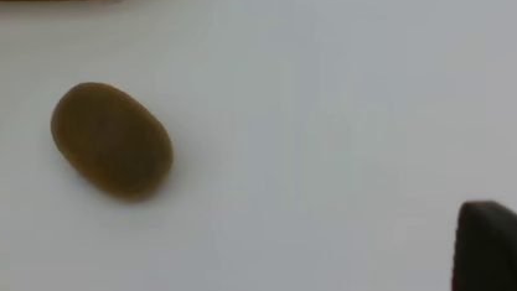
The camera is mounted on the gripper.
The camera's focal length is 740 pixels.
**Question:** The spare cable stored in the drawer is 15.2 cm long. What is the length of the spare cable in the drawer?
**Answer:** 15.2 cm

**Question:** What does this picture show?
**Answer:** It shows a smooth-looking brown oval object, possibly a kiwi or a potato, resting on a pale, mostly empty surface.

**Question:** Range to the brown fruit located at (110,139)?
**Answer:** around 42.5 centimetres

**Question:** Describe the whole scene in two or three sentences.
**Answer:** A brown, oval object that looks like a kiwi or a potato lies on a plain, pale surface. A dark shape, probably part of the gripper, pokes in at the lower right corner. A sliver of something dark and brownish shows along the top edge at the left.

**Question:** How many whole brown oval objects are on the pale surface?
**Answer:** Just one

